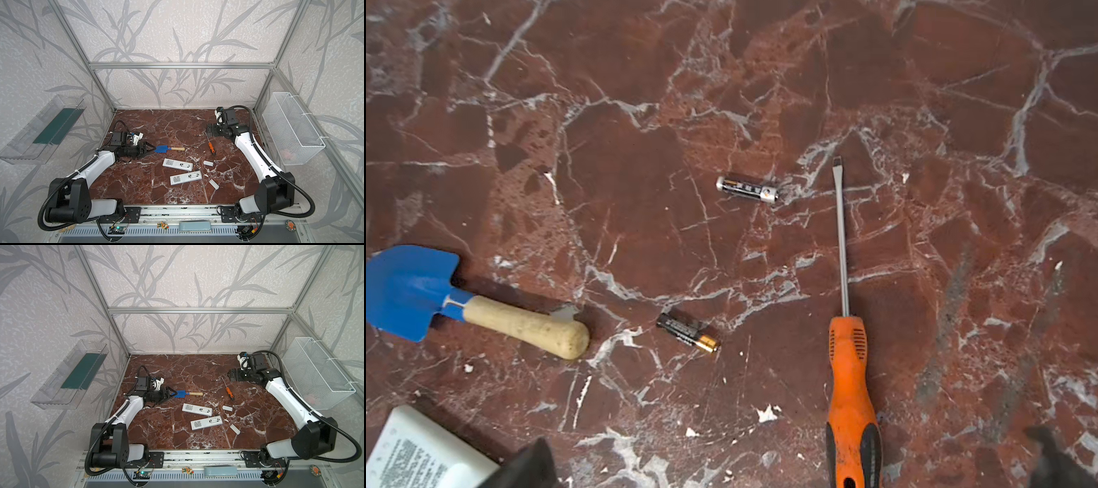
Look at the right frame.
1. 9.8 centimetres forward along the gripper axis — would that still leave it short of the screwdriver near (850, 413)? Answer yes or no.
yes
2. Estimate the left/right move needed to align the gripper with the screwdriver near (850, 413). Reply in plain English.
Centering the tool tip on the screwdriver near (850, 413) calls for a sideways translation of 3.9 centimetres to the right.
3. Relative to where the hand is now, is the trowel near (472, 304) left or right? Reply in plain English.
To reach the trowel near (472, 304), the hand has to go left.
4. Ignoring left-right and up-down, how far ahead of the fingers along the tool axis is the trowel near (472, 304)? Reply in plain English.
The remaining forward travel before the fingers are even with the trowel near (472, 304) is 20.5 centimetres.
